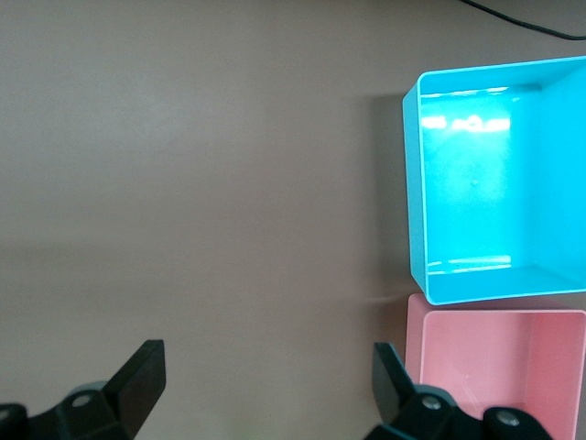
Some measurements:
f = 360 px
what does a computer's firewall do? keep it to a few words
filters network traffic
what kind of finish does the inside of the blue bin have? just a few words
smooth and shiny
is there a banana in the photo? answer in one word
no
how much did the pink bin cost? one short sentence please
i can't tell its price from the photo.
Work out how far pixel [259, 54] is from the blue bin at [413, 183]. In cm, please. Number only.
30.9
